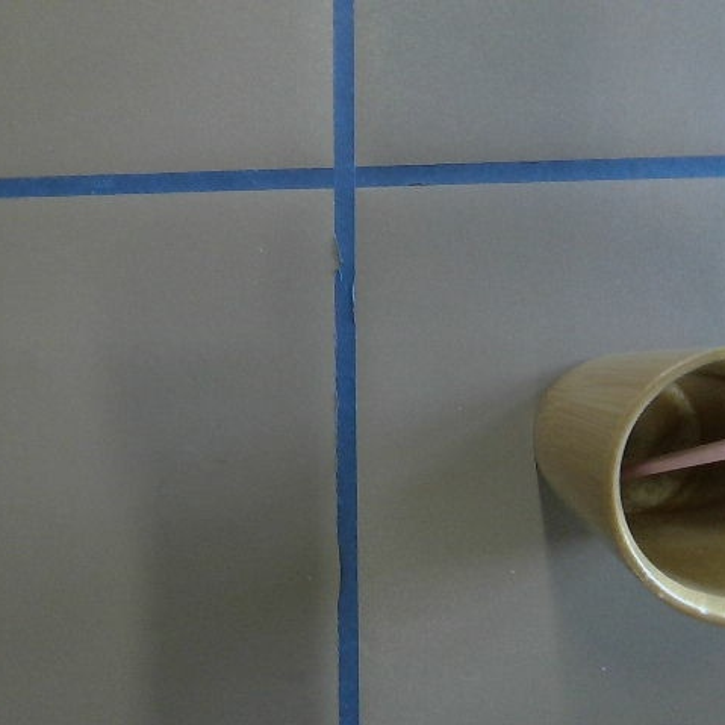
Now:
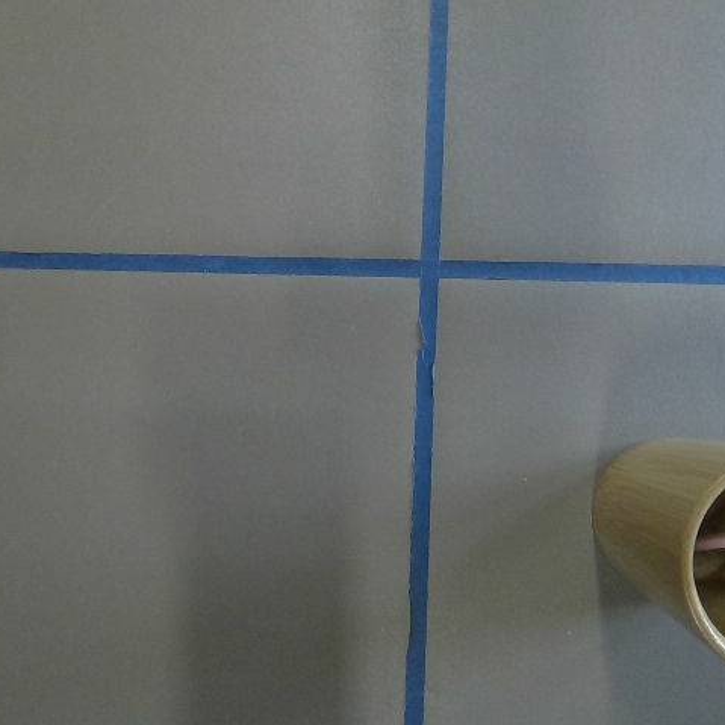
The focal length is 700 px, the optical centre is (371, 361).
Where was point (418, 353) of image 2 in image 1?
[336, 273]
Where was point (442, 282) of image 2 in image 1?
[359, 192]
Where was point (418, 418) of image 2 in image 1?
[339, 346]
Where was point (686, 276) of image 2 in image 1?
[632, 170]
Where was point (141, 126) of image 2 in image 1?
[10, 30]
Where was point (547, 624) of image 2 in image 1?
[488, 563]
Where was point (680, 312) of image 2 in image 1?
[626, 212]
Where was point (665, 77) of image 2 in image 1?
out of view
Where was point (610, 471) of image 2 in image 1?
[551, 393]
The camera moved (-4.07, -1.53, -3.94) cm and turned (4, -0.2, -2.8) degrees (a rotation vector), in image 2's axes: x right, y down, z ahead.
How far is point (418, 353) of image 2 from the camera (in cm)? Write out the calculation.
In image 1: (336, 273)
Lens distortion: small
Corrected for the turn = (336, 273) rotated by (-4, 0.2, 2.8) degrees = (342, 321)
Parallax in x = 342 - 418 = -76 px
Pixels from centre = 342 - 371 = -29 px
Depth = (focal length · move right - pixels from centre · move ahead) / parallax = (700 · (-4.07) - (-29) · (-3.94)) / (-76) = (-2849 - 114.26) / (-76) = -2963.26 / (-76) = 39.0 cm
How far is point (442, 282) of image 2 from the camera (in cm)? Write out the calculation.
In image 1: (359, 192)
Lens distortion: small
Corrected for the turn = (359, 192) rotated by (-4, 0.2, 2.8) degrees = (369, 243)
Parallax in x = 369 - 442 = -73 px
Pixels from centre = 369 - 371 = -2 px
Depth = (focal length · move right - pixels from centre · move ahead) / parallax = (700 · (-4.07) - (-2) · (-3.94)) / (-73) = (-2849 - 7.88) / (-73) = -2856.88 / (-73) = 39.1 cm
